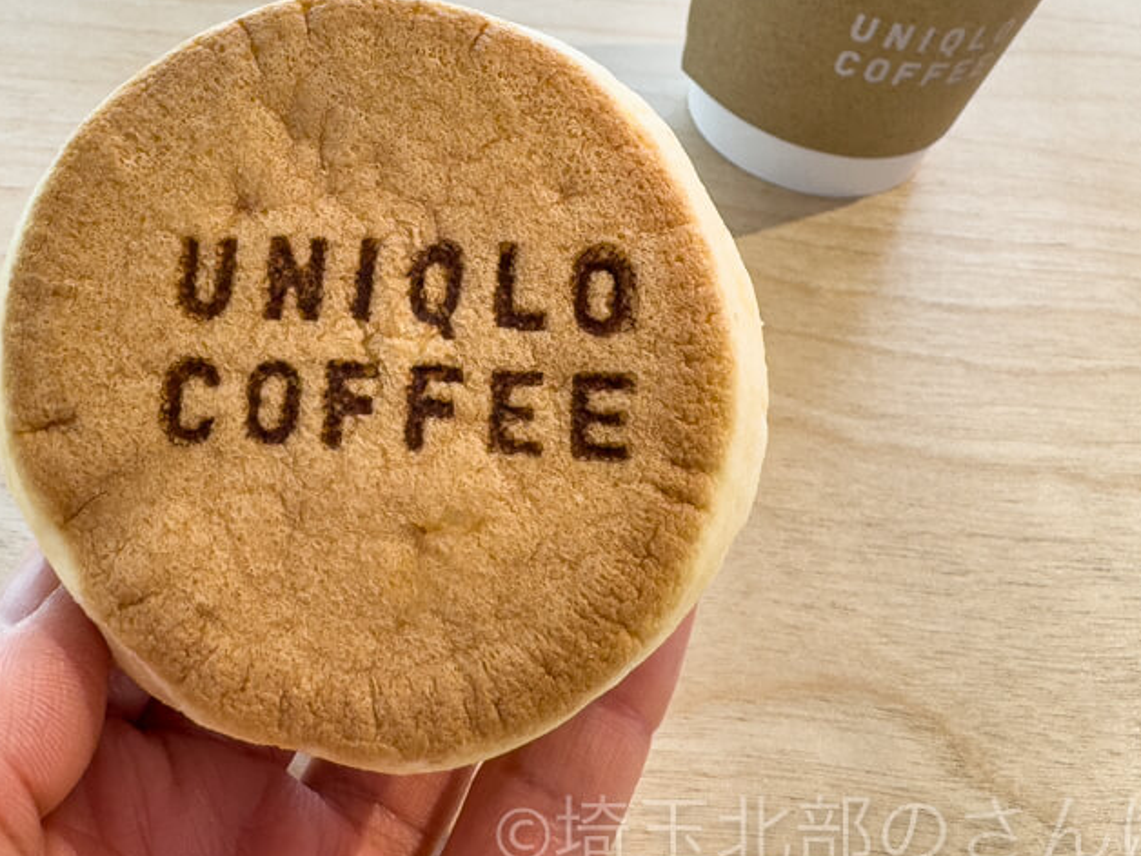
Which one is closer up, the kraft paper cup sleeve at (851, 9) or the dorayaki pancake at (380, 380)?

the dorayaki pancake

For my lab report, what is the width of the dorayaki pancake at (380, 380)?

10.9 cm

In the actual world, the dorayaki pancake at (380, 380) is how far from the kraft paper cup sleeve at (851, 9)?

11.8 cm

